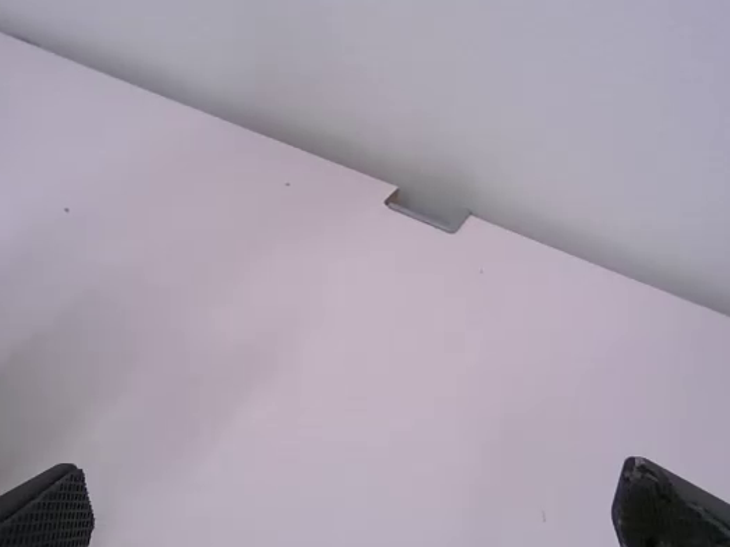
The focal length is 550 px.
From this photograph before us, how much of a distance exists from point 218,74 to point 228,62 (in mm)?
22

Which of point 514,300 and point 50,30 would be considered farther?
point 50,30

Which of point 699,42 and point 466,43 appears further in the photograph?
point 466,43

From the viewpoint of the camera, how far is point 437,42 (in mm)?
410

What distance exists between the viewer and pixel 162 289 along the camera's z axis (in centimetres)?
36.6

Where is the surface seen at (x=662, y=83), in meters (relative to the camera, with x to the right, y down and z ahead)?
(0.185, -0.119, 0.348)

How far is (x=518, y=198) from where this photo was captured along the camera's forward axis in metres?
0.446

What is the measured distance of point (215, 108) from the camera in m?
0.572

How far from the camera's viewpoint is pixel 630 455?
0.301 m

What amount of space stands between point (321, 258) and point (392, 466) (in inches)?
6.57

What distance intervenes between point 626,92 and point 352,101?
0.711 ft

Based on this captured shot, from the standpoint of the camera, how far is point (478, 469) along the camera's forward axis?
0.288 m

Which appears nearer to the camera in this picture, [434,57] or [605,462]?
[605,462]

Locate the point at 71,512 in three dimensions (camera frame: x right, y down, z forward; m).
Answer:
(-0.048, 0.040, 0.087)

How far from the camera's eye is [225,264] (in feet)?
1.276

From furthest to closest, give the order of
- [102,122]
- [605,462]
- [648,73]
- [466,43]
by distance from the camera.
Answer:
1. [102,122]
2. [466,43]
3. [648,73]
4. [605,462]

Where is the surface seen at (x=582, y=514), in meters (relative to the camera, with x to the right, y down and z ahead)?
(0.110, 0.121, 0.274)

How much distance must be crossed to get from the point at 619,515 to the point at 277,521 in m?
0.203

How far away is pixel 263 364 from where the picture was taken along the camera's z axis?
0.327 m

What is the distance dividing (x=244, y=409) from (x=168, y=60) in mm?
423

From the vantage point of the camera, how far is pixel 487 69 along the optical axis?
40.2 cm

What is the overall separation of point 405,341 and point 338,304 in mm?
52

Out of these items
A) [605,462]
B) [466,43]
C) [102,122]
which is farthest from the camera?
[102,122]
